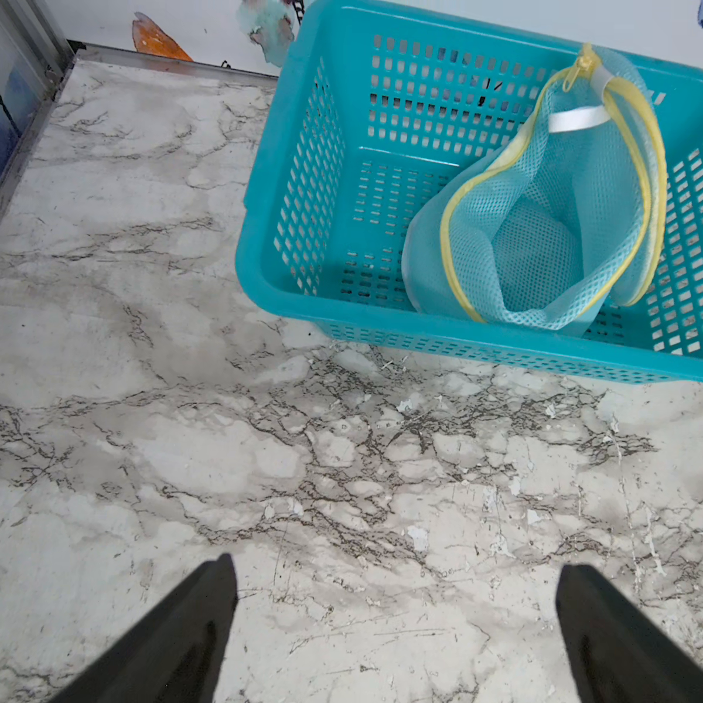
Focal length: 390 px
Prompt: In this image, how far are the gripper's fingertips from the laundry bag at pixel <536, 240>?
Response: It measures 315 mm.

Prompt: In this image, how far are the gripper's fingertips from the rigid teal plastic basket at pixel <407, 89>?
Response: It measures 370 mm.

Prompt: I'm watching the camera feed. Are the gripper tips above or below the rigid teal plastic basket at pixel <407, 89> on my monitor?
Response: The gripper tips appear below the rigid teal plastic basket at pixel <407, 89> in the picture.

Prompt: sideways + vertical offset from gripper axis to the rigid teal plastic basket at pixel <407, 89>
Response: You'd move 11 mm to the right and 129 mm up.

